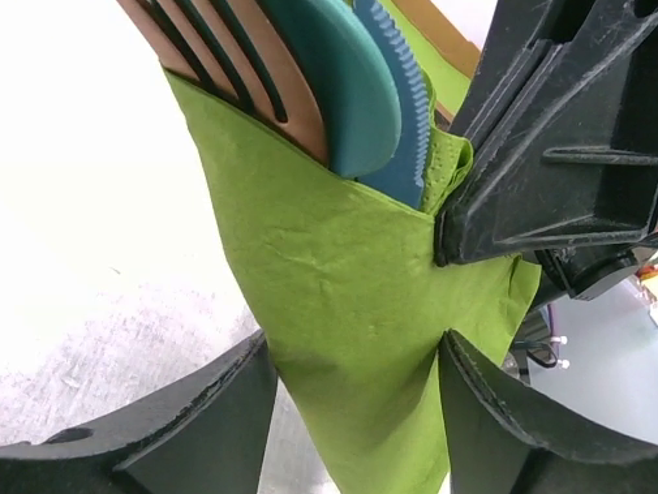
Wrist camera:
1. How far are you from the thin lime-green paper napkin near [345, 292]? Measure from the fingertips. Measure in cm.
4.1 centimetres in a straight line.
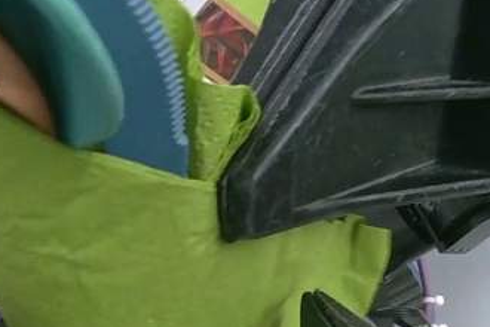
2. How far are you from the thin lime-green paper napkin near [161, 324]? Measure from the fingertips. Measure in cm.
3.5 centimetres in a straight line.
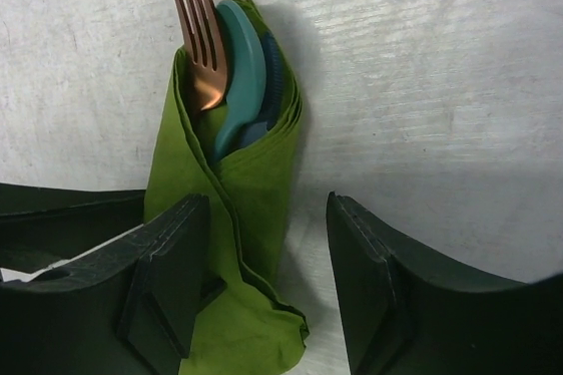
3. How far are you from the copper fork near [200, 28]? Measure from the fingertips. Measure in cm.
6.7 centimetres in a straight line.
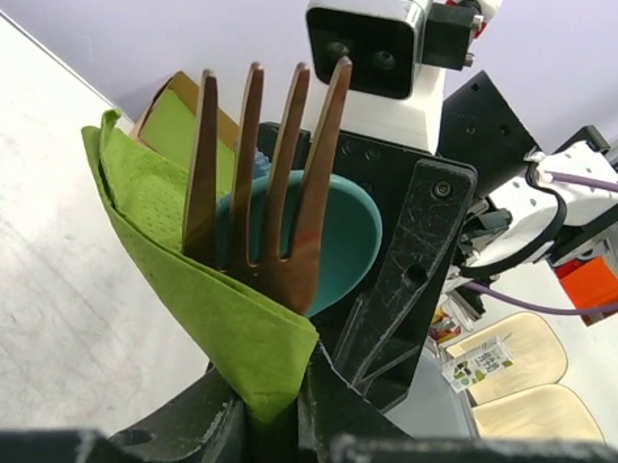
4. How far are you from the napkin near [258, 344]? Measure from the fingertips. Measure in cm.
5.1 centimetres in a straight line.
